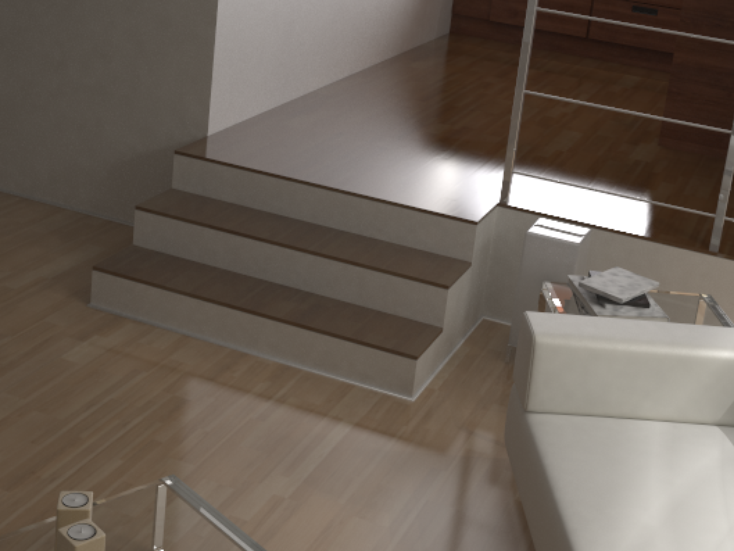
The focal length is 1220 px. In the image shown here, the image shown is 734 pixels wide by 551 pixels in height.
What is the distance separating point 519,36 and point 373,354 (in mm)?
3817

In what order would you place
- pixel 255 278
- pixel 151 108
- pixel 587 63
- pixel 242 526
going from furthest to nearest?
pixel 587 63, pixel 151 108, pixel 255 278, pixel 242 526

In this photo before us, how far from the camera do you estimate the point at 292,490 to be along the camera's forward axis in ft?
11.1

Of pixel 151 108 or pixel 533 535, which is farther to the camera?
pixel 151 108

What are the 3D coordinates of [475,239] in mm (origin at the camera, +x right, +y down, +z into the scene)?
(375, -127, 4215)

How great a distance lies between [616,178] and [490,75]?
170 centimetres

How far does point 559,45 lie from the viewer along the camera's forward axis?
7.15m

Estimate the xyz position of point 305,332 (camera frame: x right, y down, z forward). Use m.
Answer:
(-0.20, 0.18, 4.00)

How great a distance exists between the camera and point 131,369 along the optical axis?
3910 millimetres

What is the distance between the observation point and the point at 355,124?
518 cm

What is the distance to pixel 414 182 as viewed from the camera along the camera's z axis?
14.8ft

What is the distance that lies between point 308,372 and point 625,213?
4.36 feet

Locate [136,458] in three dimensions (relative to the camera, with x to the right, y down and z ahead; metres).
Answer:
(-0.63, 0.49, 3.45)

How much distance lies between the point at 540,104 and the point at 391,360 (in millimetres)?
2385

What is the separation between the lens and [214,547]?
8.83 feet

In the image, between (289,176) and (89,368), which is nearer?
(89,368)

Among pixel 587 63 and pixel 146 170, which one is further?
pixel 587 63

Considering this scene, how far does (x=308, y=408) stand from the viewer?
12.5 feet

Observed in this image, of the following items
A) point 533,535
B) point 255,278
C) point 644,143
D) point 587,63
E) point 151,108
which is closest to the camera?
point 533,535

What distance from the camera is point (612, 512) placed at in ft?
8.88

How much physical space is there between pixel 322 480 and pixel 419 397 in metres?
0.60

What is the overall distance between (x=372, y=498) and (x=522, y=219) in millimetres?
1391

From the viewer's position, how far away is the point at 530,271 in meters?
4.10
